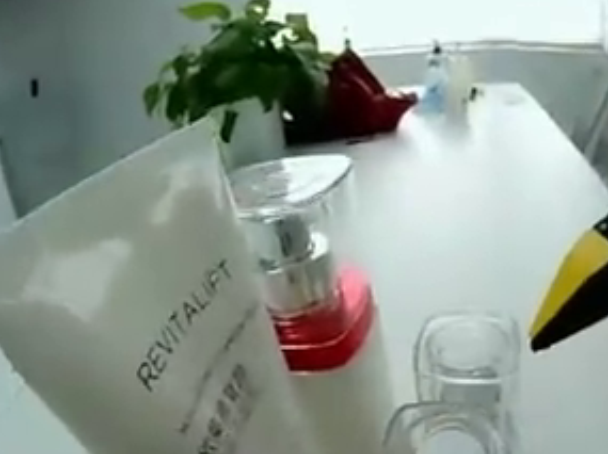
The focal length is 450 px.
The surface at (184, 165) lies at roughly 8 centimeters from the camera.
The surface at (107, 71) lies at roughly 260 centimeters from the camera.
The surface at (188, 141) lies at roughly 8 centimeters from the camera.
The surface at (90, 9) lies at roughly 248 centimeters from the camera.
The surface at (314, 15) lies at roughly 220 centimeters from the camera.
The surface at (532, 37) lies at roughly 192 centimeters from the camera.
